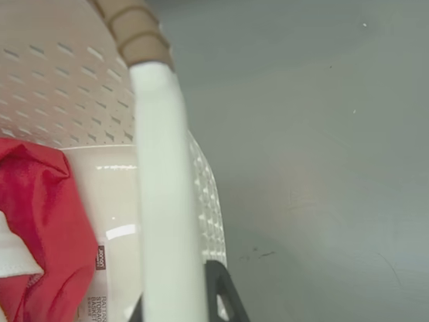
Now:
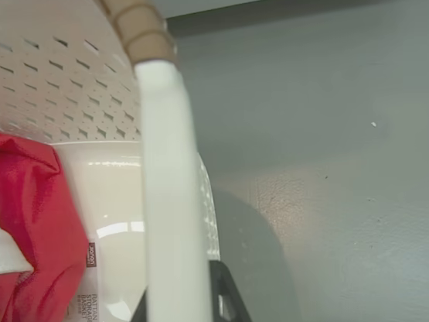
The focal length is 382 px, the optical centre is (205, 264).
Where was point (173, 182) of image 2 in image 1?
moved
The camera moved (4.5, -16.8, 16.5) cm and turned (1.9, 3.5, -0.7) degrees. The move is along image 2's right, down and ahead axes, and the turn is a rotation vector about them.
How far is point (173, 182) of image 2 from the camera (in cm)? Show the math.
Same point in image 1: it moved, so can't triangulate
Depth by eye ≈ 6.7 cm
